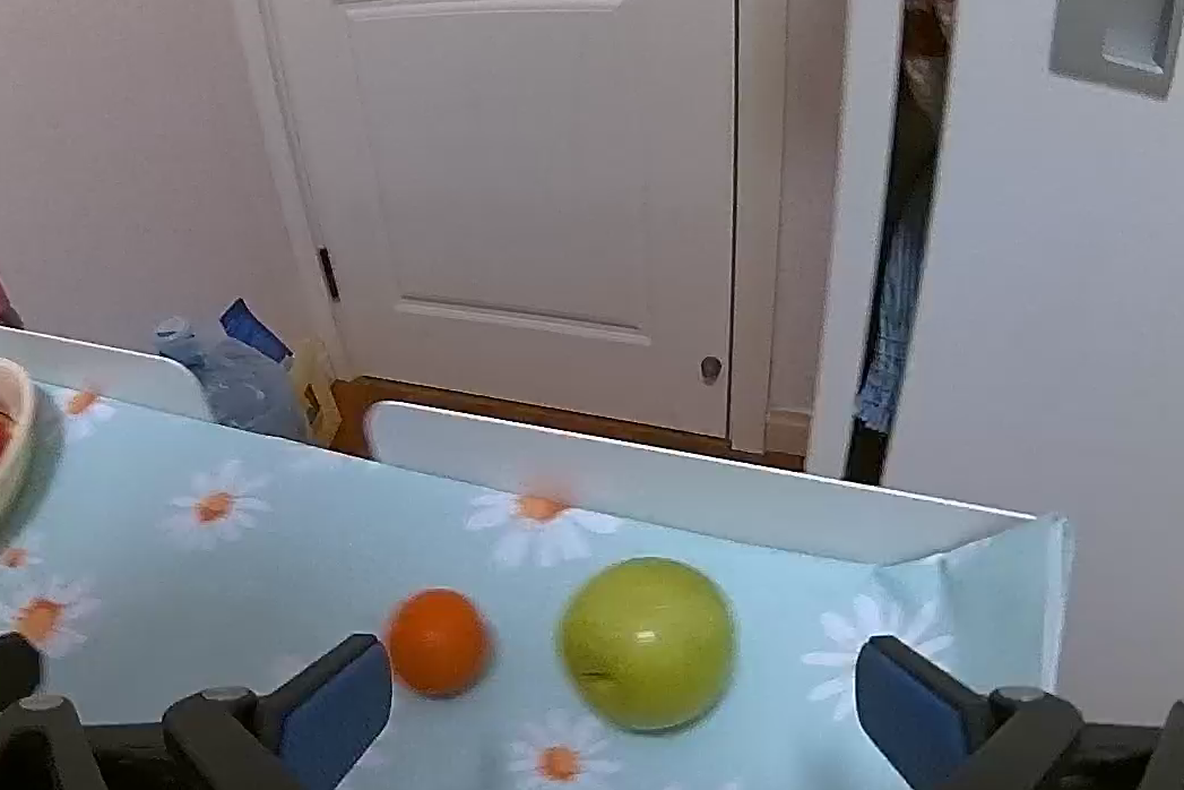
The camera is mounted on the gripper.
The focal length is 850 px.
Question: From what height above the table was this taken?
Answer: 0.253 m

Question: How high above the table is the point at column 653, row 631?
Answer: 0.045 m

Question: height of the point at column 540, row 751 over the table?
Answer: 0.000 m

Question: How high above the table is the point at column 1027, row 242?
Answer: 0.103 m

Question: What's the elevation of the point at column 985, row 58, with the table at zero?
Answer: 0.171 m

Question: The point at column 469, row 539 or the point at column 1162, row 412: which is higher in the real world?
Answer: The point at column 1162, row 412

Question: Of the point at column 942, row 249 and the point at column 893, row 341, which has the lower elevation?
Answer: The point at column 893, row 341

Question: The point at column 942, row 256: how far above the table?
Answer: 0.090 m

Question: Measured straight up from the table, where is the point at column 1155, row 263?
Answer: 0.106 m

